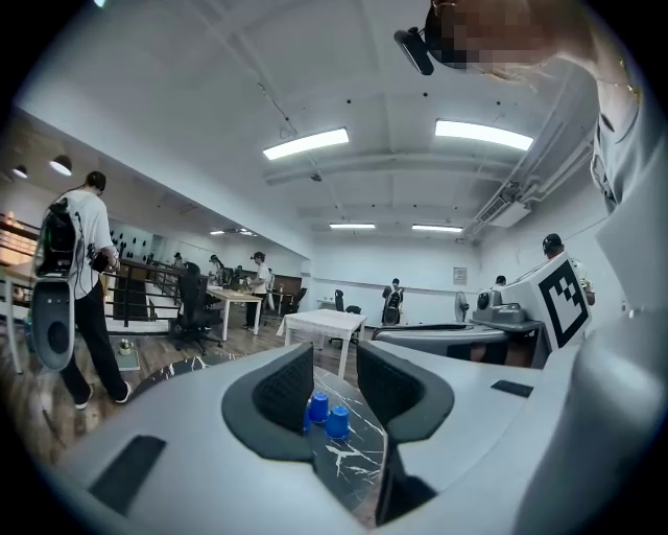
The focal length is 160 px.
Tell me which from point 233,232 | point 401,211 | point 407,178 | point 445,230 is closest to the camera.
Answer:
point 407,178

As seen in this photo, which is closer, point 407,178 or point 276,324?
point 407,178

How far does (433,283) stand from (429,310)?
2.748 feet

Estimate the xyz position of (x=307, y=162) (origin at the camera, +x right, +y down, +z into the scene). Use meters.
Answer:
(-0.552, -2.042, 2.760)

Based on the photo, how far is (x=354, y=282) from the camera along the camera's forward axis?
16.312 feet

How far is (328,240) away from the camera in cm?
546.4

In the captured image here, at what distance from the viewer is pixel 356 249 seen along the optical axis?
515.5 cm

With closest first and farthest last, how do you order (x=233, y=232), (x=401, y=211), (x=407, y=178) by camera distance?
(x=407, y=178) → (x=401, y=211) → (x=233, y=232)

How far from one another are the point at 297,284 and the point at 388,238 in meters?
3.369

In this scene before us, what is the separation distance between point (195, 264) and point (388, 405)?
7.785 feet

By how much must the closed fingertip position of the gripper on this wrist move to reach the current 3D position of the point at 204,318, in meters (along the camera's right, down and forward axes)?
(-1.715, 0.624, 1.541)

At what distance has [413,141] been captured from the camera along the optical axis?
1.994m

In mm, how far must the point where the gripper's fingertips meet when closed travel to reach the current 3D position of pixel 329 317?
2023

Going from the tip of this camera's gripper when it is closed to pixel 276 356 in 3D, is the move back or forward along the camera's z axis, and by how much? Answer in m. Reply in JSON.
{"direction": "back", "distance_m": 0.039}

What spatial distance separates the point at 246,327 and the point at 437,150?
489.8 centimetres

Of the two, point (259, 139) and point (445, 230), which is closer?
point (259, 139)

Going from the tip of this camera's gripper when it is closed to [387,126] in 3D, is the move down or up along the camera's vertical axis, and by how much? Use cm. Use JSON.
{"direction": "up", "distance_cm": 216.9}

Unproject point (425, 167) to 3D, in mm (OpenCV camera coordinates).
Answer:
(1574, -1728, 2288)

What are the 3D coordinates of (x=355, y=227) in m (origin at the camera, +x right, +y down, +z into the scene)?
(0.503, -0.984, 3.905)

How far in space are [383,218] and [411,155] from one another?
6.700ft

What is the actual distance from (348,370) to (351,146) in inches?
142.98

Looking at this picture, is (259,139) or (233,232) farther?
(233,232)

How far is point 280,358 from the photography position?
0.228 ft

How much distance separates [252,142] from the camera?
2.146 metres

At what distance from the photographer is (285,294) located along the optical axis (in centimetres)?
517.3

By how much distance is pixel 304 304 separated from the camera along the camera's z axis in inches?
207.63

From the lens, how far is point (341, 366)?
1.532 meters
